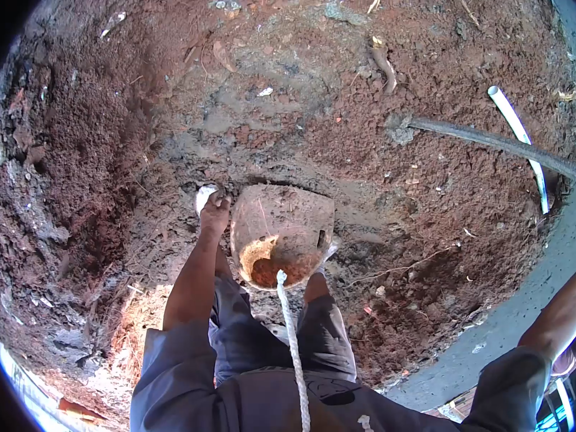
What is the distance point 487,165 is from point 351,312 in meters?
0.83

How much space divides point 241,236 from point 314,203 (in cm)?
30.3

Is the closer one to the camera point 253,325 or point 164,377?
point 164,377

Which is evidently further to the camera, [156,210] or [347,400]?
[156,210]

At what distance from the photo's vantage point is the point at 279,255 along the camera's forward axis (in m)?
0.97

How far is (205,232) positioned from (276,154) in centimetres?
36.1

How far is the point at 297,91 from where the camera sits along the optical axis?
1.634 feet

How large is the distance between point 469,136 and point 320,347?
0.62 m

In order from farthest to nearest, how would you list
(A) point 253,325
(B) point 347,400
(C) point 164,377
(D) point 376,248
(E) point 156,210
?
(D) point 376,248 > (E) point 156,210 > (A) point 253,325 > (B) point 347,400 > (C) point 164,377

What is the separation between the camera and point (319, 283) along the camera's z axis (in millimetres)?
870

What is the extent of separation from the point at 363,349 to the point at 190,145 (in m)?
0.99

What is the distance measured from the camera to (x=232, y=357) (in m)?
0.45

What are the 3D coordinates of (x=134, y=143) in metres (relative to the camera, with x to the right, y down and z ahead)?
(-0.265, -0.122, 0.299)

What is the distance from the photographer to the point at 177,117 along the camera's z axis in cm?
45.2

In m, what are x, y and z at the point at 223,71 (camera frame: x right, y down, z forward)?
(-0.146, -0.307, 0.390)

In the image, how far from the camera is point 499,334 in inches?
14.23

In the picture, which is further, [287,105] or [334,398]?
[287,105]

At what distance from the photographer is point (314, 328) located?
61.4cm

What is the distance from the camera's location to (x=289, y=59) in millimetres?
408

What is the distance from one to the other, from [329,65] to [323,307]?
2.351 ft

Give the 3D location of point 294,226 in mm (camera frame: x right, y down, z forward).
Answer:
(28, 44, 918)

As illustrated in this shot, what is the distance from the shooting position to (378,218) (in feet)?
2.44

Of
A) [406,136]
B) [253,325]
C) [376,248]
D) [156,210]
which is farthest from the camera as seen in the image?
[376,248]
